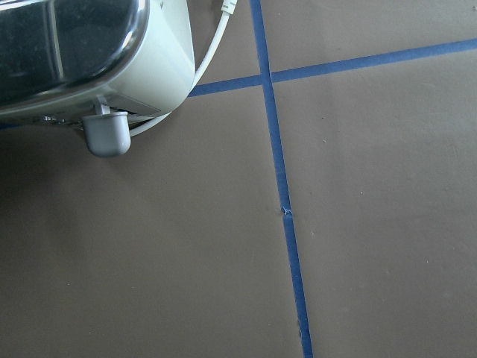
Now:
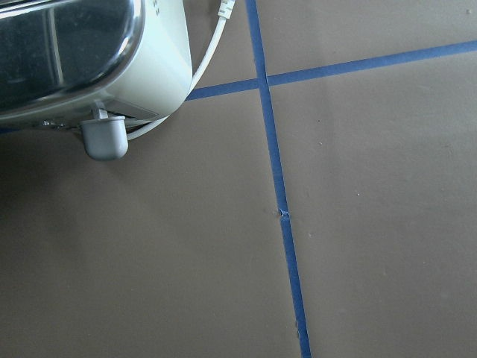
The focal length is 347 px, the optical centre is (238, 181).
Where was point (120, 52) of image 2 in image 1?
[123, 46]
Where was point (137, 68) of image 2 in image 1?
[140, 63]
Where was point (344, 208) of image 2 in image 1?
[348, 206]
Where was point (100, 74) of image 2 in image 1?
[102, 69]
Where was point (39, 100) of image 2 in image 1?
[39, 94]
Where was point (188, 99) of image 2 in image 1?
[190, 95]
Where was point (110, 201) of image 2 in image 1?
[111, 198]
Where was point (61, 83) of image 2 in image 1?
[61, 78]
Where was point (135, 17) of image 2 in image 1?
[139, 10]
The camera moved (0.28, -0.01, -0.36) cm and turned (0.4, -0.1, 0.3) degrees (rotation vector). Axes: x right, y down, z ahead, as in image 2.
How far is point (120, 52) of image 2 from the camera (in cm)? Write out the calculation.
Match in image 1: (123, 46)
Lens distortion: small
With the camera's turn undone = (123, 46) rotated by (-0.4, 0.1, -0.3) degrees = (123, 49)
Parallax in x = 123 - 120 = 3 px, too small to triangulate
Estimated depth ≈ 16.4 cm
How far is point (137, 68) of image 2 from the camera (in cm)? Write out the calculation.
Match in image 1: (140, 63)
Lens distortion: small
With the camera's turn undone = (140, 63) rotated by (-0.4, 0.1, -0.3) degrees = (140, 66)
Parallax in x = 140 - 137 = 3 px, too small to triangulate
Estimated depth ≈ 18.2 cm
